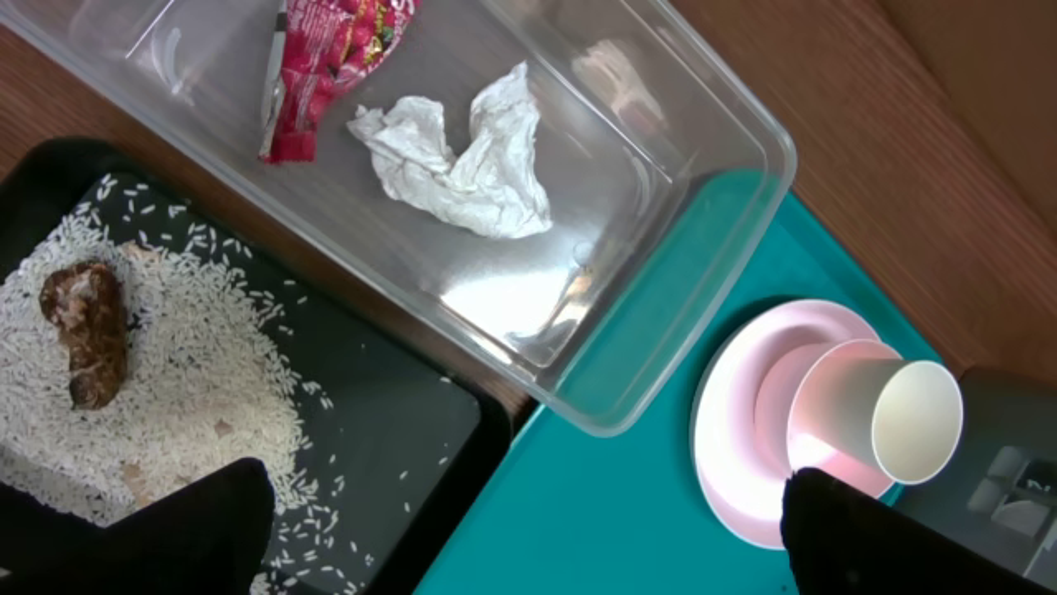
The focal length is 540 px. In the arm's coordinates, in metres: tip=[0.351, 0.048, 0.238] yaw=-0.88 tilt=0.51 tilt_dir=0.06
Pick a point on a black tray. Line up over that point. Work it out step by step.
Black tray: at (408, 423)
Spot straight below the gripper: (404, 333)
Error right in the image ≈ 0.002 m
Error up in the image ≈ -0.055 m
Image right, in the arm's axes = (cos(yaw), sin(yaw)) = (cos(-0.88), sin(-0.88)) = (0.637, -0.771)
Image up, in the arm's axes = (-sin(yaw), cos(yaw)) = (0.771, 0.637)
Move = error right * image right + error up * image up = 0.002 * (0.637, -0.771) + (-0.055) * (0.771, 0.637) = (-0.041, -0.037) m
New position = tip + move = (0.351, 0.048) + (-0.041, -0.037) = (0.310, 0.011) m
Length of the move = sqrt((-0.041)^2 + (-0.037)^2) = 0.055 m
Lined up to begin with (within 0.02 m)? 0.055 >= 0.02, so no
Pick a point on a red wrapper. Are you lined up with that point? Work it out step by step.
Red wrapper: at (339, 35)
Spot straight below the gripper: (404, 333)
Error right in the image ≈ -0.035 m
Error up in the image ≈ 0.161 m
Image right, in the arm's axes = (cos(yaw), sin(yaw)) = (cos(-0.88), sin(-0.88)) = (0.637, -0.771)
Image up, in the arm's axes = (-sin(yaw), cos(yaw)) = (0.771, 0.637)
Move = error right * image right + error up * image up = -0.035 * (0.637, -0.771) + 0.161 * (0.771, 0.637) = (0.102, 0.130) m
New position = tip + move = (0.351, 0.048) + (0.102, 0.130) = (0.453, 0.178) m
Length of the move = sqrt(0.102^2 + 0.130^2) = 0.165 m
Lined up (within 0.02 m)? 0.165 >= 0.02, so no
